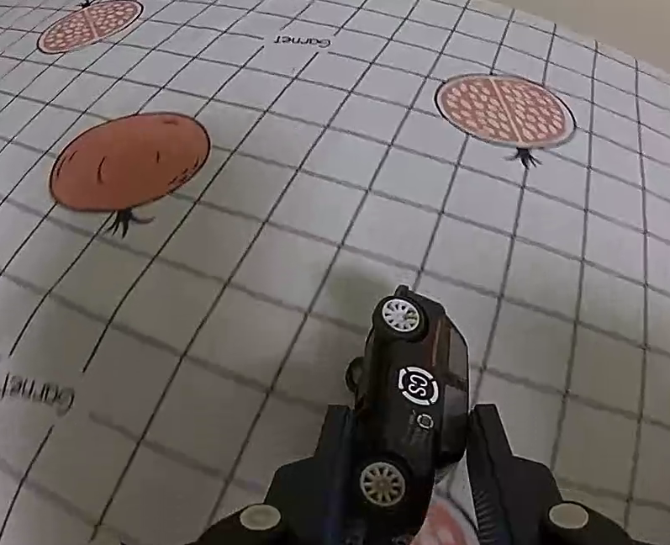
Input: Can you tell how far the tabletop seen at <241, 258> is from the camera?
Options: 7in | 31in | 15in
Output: 7in
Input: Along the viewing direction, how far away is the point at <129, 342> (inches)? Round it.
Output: 6in
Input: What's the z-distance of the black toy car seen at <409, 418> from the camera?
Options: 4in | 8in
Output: 4in
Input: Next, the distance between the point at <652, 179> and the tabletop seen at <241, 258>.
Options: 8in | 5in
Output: 8in
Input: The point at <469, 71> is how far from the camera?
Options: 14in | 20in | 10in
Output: 10in
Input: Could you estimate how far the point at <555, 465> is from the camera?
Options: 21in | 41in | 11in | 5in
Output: 5in
